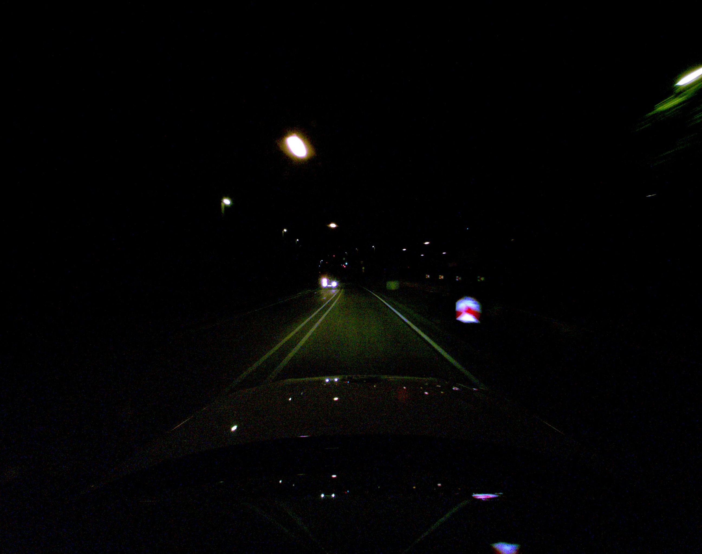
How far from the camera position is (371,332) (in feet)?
24.0

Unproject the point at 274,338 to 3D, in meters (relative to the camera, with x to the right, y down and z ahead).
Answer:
(-2.08, 1.60, 6.72)

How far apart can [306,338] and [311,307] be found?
700 centimetres

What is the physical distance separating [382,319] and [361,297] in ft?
34.3

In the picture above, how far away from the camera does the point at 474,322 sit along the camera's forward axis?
263 inches

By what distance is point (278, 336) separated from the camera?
23.2 feet

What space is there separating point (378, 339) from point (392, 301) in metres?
9.48

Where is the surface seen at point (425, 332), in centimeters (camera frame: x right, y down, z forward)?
(188, 153, 712)

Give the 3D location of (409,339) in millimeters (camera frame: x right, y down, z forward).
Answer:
(1325, 1562, 6458)

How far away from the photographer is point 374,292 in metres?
26.1

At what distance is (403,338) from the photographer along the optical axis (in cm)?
654

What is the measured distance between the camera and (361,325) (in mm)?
8429

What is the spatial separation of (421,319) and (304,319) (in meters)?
4.24

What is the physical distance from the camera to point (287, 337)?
678 cm

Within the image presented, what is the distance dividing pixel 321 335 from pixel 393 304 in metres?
8.11

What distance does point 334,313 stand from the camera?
11.4 metres

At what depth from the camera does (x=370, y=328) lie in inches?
310
